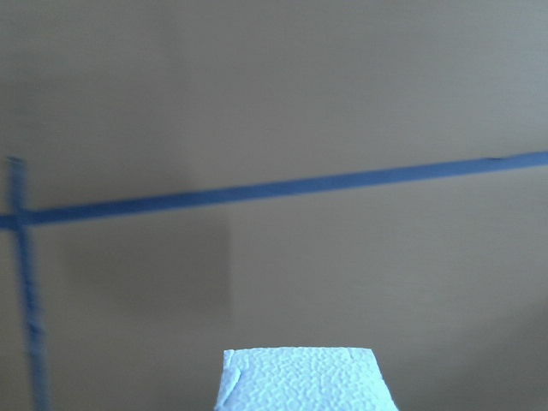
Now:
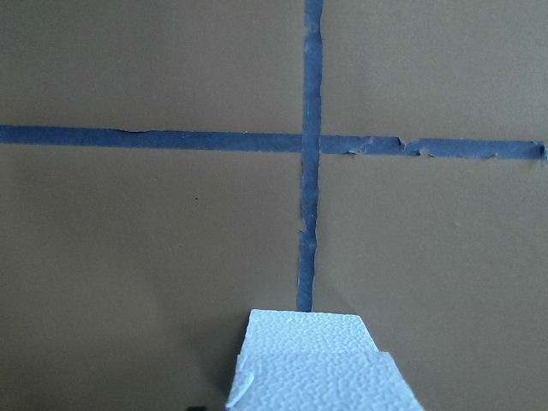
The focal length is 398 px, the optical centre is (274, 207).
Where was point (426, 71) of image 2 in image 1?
out of view
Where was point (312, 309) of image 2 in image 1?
out of view
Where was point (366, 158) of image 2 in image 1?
out of view
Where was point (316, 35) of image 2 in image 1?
out of view
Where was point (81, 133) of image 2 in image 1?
[458, 166]
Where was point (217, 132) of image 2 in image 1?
out of view
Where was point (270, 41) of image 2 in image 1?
out of view
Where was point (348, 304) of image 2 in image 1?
out of view
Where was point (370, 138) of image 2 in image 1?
out of view
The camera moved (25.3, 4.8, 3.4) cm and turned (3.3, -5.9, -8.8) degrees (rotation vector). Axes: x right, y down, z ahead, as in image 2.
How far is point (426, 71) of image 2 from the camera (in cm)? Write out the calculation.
In image 1: out of view, so can't triangulate
Depth by eye ≈ 21.2 cm
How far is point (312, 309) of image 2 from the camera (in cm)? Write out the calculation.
In image 1: out of view, so can't triangulate
Depth by eye ≈ 21.9 cm
